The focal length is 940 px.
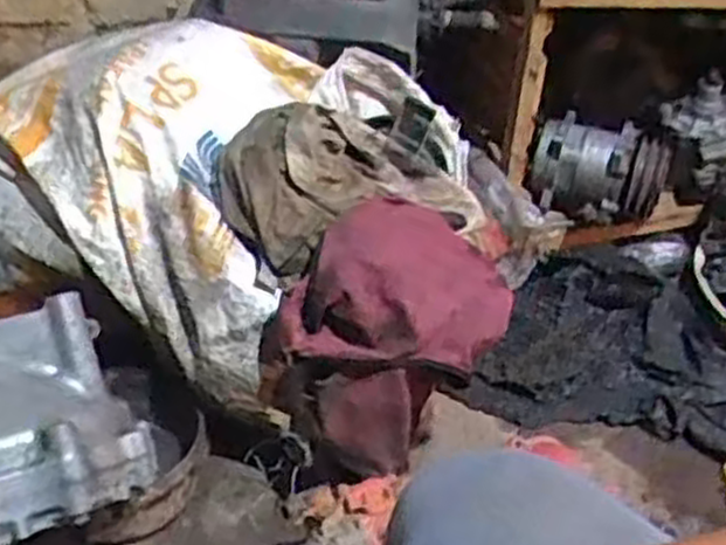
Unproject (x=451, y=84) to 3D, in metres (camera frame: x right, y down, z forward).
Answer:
(0.134, -0.283, 1.408)

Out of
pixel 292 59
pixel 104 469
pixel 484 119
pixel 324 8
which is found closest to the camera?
pixel 104 469

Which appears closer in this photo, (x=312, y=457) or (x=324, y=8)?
(x=312, y=457)

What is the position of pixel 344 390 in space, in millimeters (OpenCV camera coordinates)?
(-18, 116, 928)

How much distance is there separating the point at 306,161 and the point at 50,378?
0.382 metres

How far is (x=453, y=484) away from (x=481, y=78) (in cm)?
104.7

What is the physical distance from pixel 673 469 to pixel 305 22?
29.70 inches

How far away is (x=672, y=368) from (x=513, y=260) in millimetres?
259

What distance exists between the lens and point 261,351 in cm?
95.9

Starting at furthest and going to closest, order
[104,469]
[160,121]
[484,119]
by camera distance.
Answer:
[484,119]
[160,121]
[104,469]

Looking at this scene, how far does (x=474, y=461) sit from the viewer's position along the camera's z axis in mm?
439

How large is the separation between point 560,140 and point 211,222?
593 mm

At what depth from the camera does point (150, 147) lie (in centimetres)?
99.7

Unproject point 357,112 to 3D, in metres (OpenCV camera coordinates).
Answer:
(-0.007, -0.190, 1.113)

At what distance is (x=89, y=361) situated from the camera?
2.316ft

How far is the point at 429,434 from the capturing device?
111.3 centimetres

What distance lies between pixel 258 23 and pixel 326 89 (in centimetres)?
27.3

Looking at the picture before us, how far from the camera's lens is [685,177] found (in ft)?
4.480

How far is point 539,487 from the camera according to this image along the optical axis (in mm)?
441

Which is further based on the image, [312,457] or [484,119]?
[484,119]

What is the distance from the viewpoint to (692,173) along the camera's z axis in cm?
136.5

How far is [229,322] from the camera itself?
0.960m

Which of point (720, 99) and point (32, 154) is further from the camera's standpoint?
point (720, 99)
